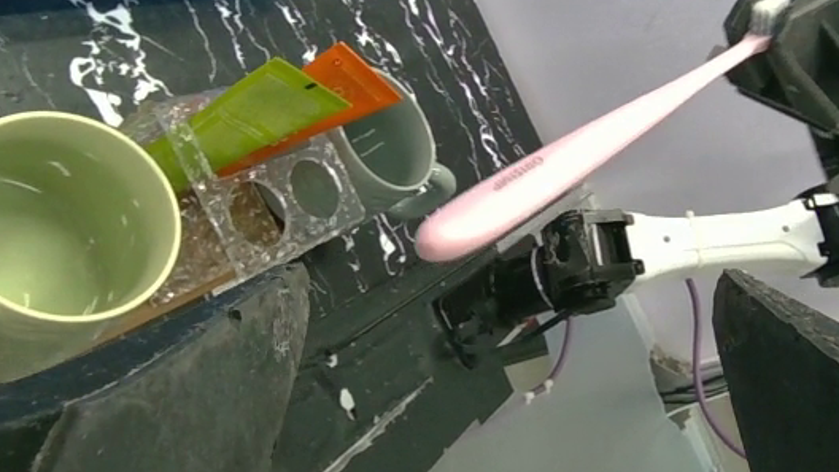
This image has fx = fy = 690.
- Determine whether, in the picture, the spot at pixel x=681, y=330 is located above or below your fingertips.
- Below
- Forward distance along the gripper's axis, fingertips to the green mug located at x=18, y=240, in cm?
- Approx. 10.9 cm
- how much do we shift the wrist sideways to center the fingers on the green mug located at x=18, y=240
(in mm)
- Left 236 mm
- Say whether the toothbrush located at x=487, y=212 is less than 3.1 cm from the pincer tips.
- Yes
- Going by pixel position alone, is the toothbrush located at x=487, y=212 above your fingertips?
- Yes
